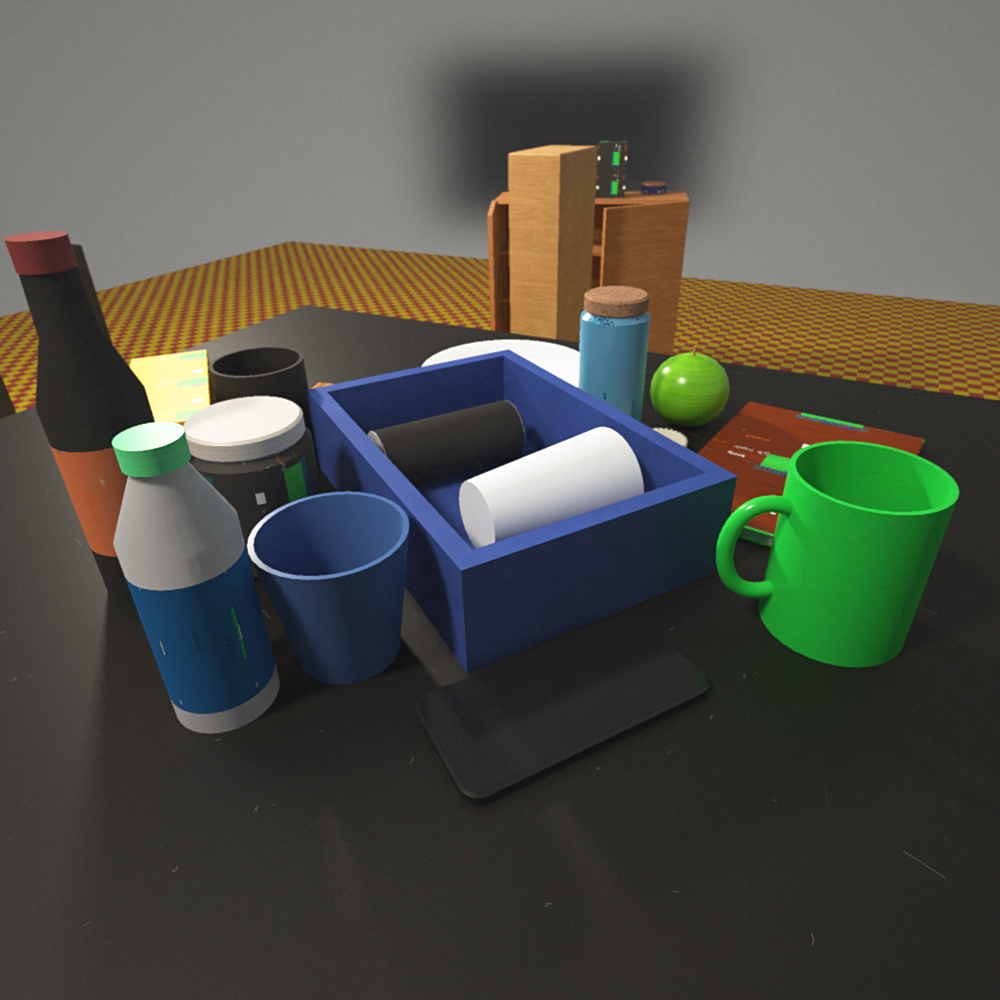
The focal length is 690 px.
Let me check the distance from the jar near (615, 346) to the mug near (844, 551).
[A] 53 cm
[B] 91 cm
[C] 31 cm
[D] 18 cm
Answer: C
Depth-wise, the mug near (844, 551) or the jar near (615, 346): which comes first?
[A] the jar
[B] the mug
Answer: B
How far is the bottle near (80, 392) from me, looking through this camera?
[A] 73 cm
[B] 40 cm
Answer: B
